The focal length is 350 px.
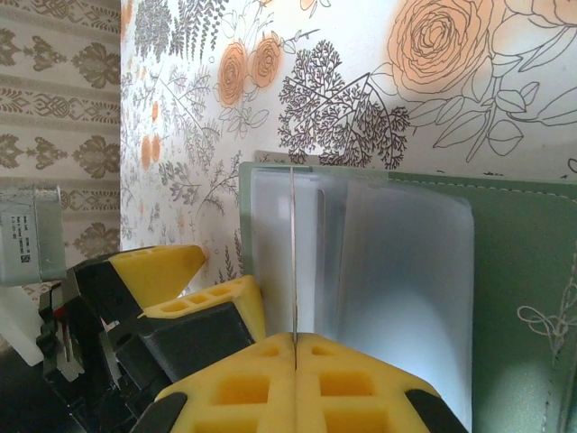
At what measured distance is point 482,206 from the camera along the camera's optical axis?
96 mm

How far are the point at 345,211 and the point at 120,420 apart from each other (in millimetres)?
128

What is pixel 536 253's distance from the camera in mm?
88

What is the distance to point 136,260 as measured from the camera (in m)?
0.231

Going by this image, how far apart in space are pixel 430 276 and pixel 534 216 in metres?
0.030

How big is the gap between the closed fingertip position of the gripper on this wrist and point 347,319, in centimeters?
3.6

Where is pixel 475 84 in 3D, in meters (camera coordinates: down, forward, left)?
(-0.039, 0.104, -0.055)

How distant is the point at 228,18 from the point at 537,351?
0.789 feet

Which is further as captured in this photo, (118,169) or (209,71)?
(118,169)

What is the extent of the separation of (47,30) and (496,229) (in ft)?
2.098

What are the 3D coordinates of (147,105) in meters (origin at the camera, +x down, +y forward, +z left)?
(-0.124, 0.391, 0.161)

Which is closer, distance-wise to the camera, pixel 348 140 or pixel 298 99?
pixel 348 140

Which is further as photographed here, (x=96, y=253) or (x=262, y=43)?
(x=96, y=253)

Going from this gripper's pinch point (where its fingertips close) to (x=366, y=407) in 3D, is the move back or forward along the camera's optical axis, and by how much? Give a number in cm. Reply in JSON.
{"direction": "back", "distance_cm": 3.5}

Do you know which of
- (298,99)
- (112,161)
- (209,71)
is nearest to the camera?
(298,99)

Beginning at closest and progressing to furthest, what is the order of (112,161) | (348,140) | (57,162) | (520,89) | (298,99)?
(520,89) < (348,140) < (298,99) < (57,162) < (112,161)

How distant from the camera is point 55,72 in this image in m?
0.516

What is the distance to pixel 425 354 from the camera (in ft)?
0.343

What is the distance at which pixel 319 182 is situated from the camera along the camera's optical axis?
129 mm

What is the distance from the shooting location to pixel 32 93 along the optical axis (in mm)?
504

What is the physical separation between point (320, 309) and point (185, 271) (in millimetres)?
143

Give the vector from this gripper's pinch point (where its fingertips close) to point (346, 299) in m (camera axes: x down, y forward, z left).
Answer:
(-0.006, 0.030, -0.018)

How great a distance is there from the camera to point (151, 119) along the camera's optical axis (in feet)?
1.245

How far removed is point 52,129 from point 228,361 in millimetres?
589

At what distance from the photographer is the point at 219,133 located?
0.245 m

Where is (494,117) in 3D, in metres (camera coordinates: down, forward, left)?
(-0.028, 0.100, -0.058)

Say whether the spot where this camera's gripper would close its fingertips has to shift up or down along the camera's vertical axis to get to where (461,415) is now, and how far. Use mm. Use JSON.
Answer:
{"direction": "down", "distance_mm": 22}
